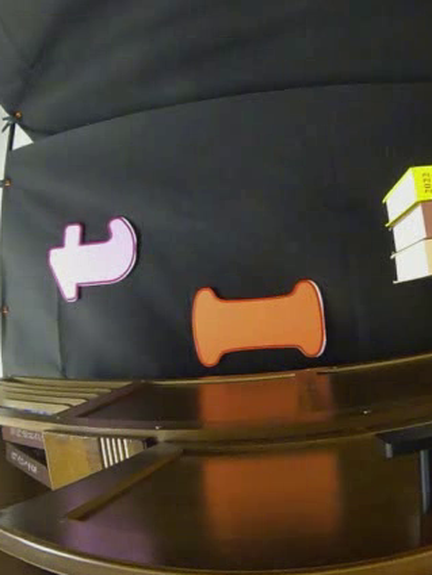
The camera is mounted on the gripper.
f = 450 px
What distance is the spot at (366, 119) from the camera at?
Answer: About 0.948 m
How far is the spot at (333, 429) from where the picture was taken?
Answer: About 0.401 m
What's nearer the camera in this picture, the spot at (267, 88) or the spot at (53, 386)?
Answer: The spot at (53, 386)
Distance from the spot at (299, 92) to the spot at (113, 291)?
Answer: About 0.741 m
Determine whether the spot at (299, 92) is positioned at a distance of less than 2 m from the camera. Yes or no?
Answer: Yes
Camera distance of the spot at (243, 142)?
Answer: About 1.030 m
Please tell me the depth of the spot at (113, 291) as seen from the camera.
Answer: About 1.095 m
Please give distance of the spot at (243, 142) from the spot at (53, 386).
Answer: About 0.769 m
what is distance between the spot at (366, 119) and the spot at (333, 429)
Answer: About 0.832 m
